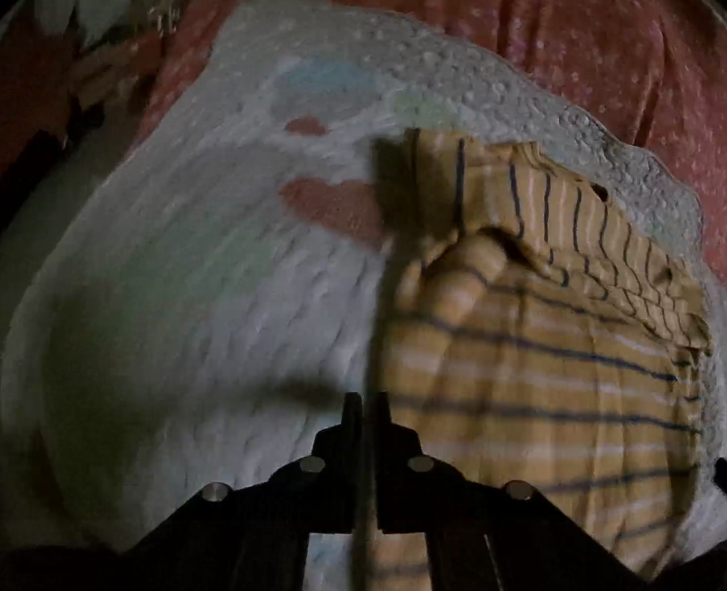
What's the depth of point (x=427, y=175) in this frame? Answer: 22.7 cm.
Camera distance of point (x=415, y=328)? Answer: Roughly 15.6 cm from the viewpoint.
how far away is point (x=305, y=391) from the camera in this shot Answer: Maybe 13.9 cm.
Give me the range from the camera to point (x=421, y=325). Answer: I'd estimate 15.7 cm.
